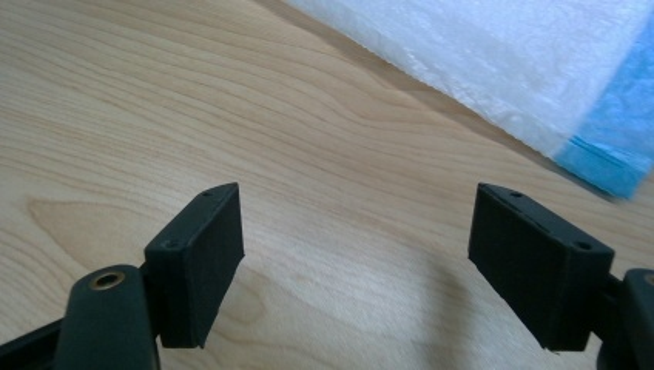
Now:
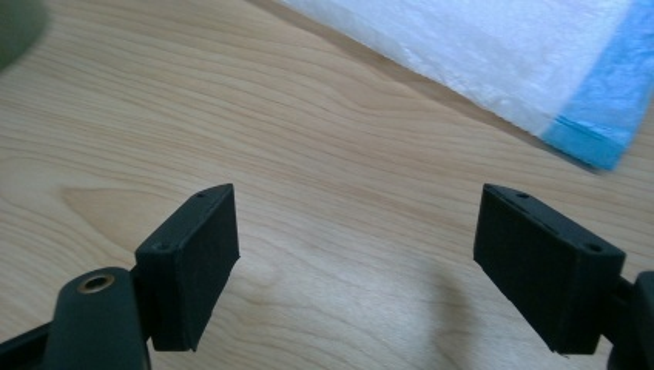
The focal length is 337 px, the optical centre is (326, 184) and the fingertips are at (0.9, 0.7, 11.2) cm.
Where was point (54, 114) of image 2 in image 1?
[25, 114]
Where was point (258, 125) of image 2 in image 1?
[248, 135]
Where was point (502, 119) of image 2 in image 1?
[511, 137]
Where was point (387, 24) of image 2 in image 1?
[391, 26]
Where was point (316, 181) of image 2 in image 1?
[307, 200]
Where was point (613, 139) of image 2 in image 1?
[632, 165]
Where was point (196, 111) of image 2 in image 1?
[182, 117]
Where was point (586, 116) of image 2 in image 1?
[604, 138]
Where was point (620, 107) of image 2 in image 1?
[641, 128]
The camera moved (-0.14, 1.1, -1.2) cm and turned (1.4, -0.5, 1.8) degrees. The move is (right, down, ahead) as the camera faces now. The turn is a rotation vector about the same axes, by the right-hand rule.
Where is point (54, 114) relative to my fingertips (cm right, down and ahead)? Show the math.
Same point in image 1: (25, 114)
Lens distortion: small
With the camera's turn undone = (25, 114) rotated by (-1.4, 0.5, -1.8) degrees = (30, 132)
Parallax in x = 30 - 54 = -24 px
Pixels from centre = 30 - 326 = -296 px
Depth = (focal length * move right - pixels from centre * move ahead) / parallax = (337 * (-0.14) - (-296) * (-1.2)) / (-24) = (-47.18 - 355.2) / (-24) = -402.38 / (-24) = 16.8 cm
Right of the camera = (x - centre x) * depth / focal length = (54 - 326) * 16.8 / 337 = -13.6 cm
Down from the camera = (y - centre y) * depth / focal length = (114 - 184) * 16.8 / 337 = -3.5 cm
From the fingertips = (right, down, depth) - fingertips = (-13.6, -3.5, 16.8) - (0.9, 0.7, 11.2) = (-14.5, -4.2, 5.6) cm
Between the fingers? no
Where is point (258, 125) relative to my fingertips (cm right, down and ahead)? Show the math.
Same point in image 1: (248, 135)
Lens distortion: small
With the camera's turn undone = (248, 135) rotated by (-1.4, 0.5, -1.8) degrees = (250, 146)
Parallax in y = 146 - 125 = 21 px
Pixels from centre = 146 - 184 = -38 px
Depth = (focal length * move down - pixels from centre * move ahead) / parallax = (337 * 1.1 - (-38) * (-1.2)) / 21 = (370.7 - 45.6) / 21 = 325.1 / 21 = 15.5 cm
Right of the camera = (x - centre x) * depth / focal length = (258 - 326) * 15.5 / 337 = -3.1 cm
Down from the camera = (y - centre y) * depth / focal length = (125 - 184) * 15.5 / 337 = -2.7 cm
From the fingertips = (right, down, depth) - fingertips = (-3.1, -2.7, 15.5) - (0.9, 0.7, 11.2) = (-4.0, -3.4, 4.3) cm
Between the fingers? no
